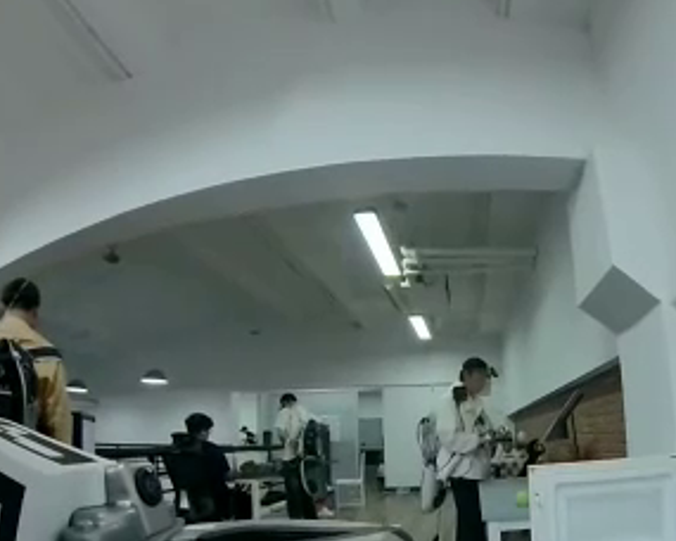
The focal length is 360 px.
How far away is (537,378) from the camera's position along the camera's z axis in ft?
9.691

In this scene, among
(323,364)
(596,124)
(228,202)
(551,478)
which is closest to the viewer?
(551,478)

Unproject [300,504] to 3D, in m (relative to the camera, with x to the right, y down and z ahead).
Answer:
(-0.552, 2.283, 3.318)

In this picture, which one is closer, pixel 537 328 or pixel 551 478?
pixel 551 478

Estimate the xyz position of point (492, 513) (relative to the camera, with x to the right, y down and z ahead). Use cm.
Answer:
(58.9, 101.7, 118.3)

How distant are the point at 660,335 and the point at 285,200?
1669mm

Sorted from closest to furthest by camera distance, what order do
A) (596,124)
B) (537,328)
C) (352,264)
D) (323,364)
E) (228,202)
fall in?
(596,124)
(228,202)
(537,328)
(352,264)
(323,364)

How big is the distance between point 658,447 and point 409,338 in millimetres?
4200

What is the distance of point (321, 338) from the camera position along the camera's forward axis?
208.44 inches

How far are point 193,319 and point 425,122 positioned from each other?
5122mm

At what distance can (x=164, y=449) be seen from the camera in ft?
9.207

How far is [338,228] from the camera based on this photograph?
3.943m

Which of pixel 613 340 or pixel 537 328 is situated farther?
pixel 537 328

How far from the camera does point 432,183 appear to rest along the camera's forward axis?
1595mm

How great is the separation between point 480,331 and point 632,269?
3.934 m

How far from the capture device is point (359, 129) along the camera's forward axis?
1639mm

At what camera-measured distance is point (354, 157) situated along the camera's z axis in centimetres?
157.2

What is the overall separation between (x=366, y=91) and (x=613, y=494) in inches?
72.62

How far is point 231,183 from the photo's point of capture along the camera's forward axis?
1.770 m

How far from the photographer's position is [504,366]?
4331 millimetres

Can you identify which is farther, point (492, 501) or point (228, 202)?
point (228, 202)

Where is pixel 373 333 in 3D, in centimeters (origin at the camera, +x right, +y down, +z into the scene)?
(46.9, 85.6, 508.4)

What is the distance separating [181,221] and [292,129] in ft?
2.464
